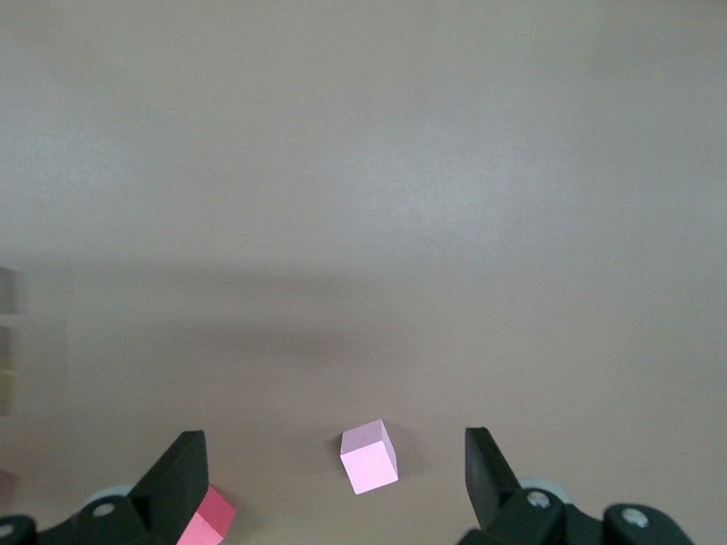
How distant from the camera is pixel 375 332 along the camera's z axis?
0.61 m

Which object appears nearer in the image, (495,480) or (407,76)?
(495,480)

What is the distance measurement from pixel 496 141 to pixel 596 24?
0.636ft

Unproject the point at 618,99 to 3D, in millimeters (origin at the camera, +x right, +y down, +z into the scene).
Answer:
(332, -231, 573)

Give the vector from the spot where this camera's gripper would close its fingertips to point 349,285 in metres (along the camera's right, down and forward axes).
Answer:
(-0.012, -0.044, 0.440)

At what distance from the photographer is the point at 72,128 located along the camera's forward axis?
580mm

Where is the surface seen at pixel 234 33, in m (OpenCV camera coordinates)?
(-0.171, -0.313, 0.566)

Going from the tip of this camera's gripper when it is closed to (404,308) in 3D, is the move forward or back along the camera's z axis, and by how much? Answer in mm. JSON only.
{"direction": "forward", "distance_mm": 444}

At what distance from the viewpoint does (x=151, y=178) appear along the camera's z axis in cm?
58.8

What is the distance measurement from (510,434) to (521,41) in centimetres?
53.6

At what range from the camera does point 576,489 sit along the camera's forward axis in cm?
63.8

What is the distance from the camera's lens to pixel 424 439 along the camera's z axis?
24.80 inches

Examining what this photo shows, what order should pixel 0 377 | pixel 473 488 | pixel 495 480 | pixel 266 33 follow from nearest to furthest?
pixel 495 480
pixel 473 488
pixel 266 33
pixel 0 377

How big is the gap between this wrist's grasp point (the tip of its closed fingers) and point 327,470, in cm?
52.5

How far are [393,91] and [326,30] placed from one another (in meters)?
0.12

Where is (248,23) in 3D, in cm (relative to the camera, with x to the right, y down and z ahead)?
(-15.3, -32.5, 56.4)

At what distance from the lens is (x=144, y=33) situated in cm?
56.6

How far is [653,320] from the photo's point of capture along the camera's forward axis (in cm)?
60.8

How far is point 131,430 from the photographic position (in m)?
0.63

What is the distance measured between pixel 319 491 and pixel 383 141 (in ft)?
1.66

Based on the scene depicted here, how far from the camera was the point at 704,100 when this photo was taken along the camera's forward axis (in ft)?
1.88

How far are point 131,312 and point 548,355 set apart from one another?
0.59m

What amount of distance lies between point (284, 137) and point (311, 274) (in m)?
0.18

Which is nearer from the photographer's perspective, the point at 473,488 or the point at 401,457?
the point at 473,488

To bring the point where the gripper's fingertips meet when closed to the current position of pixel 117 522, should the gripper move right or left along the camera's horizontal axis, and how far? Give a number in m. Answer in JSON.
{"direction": "left", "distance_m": 0.045}

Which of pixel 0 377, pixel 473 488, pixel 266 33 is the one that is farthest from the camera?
pixel 0 377

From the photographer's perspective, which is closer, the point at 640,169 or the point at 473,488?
the point at 473,488
